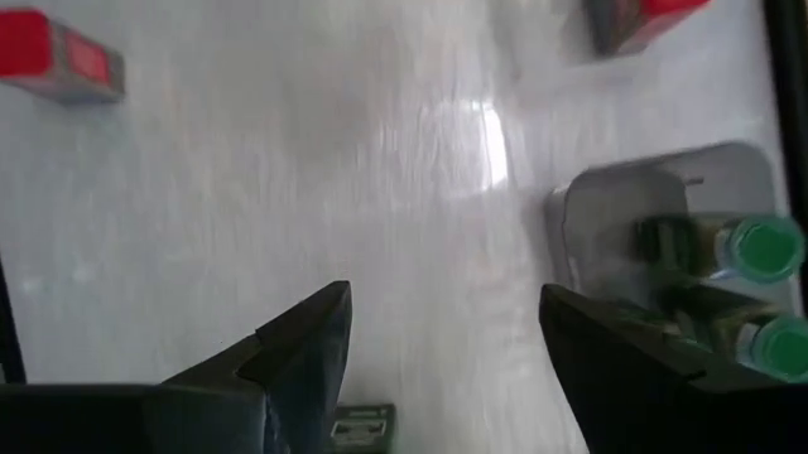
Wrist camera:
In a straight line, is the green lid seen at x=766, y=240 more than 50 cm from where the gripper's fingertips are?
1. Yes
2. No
2. No
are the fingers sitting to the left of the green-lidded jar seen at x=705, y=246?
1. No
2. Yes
2. Yes
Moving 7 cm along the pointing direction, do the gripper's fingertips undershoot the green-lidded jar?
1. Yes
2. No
1. Yes
